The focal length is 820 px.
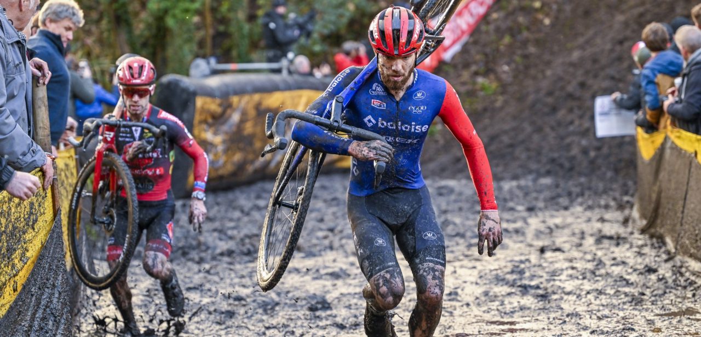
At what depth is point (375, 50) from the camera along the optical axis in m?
5.09

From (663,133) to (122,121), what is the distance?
6.41m

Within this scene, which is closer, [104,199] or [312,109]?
[312,109]

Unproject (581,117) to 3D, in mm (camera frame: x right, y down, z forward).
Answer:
(4992, -1107, 17828)

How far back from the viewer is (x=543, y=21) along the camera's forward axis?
22.7m

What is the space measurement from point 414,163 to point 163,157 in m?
2.39

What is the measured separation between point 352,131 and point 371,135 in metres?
0.12

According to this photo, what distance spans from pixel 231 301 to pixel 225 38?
20.4 meters

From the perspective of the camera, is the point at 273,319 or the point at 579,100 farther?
the point at 579,100

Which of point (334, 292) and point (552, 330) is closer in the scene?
point (552, 330)

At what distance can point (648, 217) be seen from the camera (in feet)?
34.4

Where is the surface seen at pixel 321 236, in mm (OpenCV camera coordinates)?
(-394, 934, 11289)

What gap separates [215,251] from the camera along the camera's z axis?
10.4 meters

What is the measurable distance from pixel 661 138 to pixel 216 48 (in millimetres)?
19157

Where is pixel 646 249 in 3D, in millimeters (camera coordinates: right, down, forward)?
(3397, 933, 9461)

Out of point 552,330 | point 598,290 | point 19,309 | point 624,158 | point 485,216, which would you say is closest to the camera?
point 19,309

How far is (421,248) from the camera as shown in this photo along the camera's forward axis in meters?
5.29

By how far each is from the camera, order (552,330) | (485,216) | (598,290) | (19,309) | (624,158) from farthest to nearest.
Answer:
(624,158) → (598,290) → (552,330) → (485,216) → (19,309)

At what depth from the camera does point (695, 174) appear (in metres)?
8.17

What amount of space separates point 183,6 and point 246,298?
47.4 feet

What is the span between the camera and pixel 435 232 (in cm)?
538

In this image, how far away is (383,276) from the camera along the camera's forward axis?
16.7 feet

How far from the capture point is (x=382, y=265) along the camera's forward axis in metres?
5.12
